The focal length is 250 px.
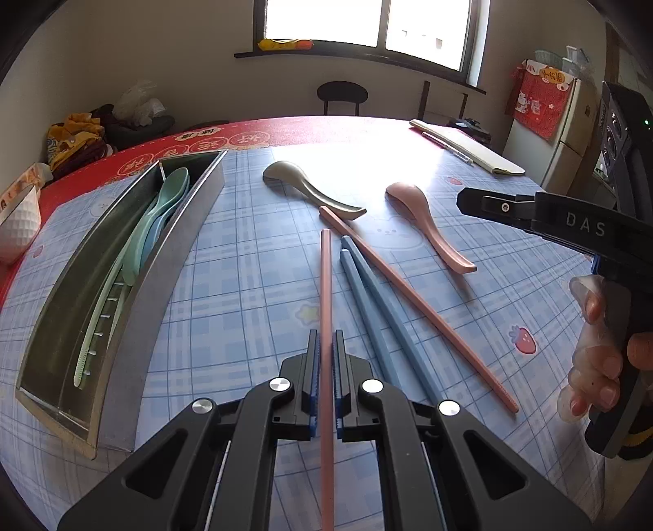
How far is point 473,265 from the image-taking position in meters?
0.169

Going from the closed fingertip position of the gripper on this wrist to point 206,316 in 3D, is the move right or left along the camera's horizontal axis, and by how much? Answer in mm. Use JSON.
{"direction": "left", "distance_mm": 75}

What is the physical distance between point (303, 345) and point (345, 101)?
1281 mm

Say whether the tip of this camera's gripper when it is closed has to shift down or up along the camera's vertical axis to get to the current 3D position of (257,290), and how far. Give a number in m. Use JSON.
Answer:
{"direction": "up", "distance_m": 0.022}

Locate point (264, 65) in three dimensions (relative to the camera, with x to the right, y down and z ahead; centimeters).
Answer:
(-27.7, -94.4, 84.1)

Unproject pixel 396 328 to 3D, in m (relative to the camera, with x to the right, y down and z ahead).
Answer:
(0.043, 0.034, 0.146)

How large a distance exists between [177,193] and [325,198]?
14.6 centimetres

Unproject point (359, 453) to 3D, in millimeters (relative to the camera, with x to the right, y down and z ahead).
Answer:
(17, 88, 99)

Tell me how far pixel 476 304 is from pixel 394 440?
151 mm

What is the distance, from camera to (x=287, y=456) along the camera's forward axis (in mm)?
96

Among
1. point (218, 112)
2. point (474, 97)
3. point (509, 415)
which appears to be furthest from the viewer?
point (474, 97)

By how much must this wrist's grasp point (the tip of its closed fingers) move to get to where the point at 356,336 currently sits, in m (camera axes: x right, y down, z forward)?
(0.019, 0.003, 0.014)

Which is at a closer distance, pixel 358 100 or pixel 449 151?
pixel 449 151

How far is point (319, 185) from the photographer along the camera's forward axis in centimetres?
26.3

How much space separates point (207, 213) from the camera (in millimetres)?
215

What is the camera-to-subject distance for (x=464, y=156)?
1.263 ft

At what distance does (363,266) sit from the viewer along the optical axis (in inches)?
6.87

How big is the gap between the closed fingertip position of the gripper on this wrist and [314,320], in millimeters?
22

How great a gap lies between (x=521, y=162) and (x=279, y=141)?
70.37 inches

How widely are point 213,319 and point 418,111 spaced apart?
1.573m

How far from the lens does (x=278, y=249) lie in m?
0.190

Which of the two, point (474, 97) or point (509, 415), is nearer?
point (509, 415)

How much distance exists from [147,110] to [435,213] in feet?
3.486

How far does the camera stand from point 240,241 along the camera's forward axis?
0.194 m

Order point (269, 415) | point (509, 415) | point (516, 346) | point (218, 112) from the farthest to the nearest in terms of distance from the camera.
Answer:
point (218, 112) > point (516, 346) > point (509, 415) > point (269, 415)

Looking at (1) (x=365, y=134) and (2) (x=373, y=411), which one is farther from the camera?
(1) (x=365, y=134)

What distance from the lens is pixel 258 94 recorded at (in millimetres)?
937
